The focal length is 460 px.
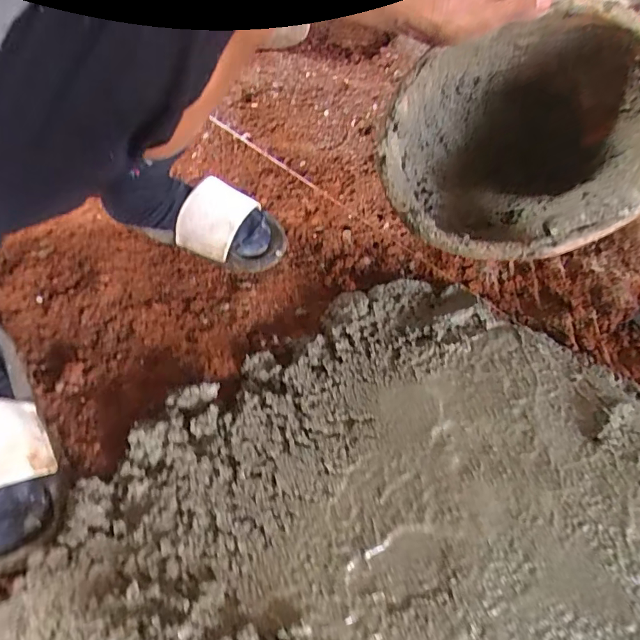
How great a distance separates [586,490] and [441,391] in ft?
0.505

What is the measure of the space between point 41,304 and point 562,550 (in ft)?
1.978

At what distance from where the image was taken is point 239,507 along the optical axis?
1.271 feet

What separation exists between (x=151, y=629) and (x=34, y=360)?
328 mm

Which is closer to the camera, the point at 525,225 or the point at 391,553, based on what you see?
the point at 391,553

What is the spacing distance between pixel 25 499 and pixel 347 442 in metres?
0.279

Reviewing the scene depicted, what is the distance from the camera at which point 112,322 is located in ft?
1.772

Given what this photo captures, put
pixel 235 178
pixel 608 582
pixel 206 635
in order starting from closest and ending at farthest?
pixel 206 635, pixel 608 582, pixel 235 178

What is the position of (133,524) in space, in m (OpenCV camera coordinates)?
(-0.155, 0.171, 0.377)

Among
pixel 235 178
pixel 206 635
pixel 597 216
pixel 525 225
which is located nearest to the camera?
pixel 206 635

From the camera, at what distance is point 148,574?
1.145 ft

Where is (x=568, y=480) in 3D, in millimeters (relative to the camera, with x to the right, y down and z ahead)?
(229, 147, 413)

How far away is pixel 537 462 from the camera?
16.73 inches

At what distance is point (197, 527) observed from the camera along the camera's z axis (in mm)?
376

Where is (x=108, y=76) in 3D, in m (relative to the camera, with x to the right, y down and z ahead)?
(-0.152, -0.174, 0.340)

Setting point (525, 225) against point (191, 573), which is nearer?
point (191, 573)

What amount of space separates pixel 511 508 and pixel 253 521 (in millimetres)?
225

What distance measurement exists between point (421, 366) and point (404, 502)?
14.5 centimetres

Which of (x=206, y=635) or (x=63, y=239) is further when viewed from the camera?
(x=63, y=239)

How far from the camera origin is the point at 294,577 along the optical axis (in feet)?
1.161

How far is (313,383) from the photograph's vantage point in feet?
1.550

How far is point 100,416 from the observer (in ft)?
1.508

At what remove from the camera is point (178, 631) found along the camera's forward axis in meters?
0.316
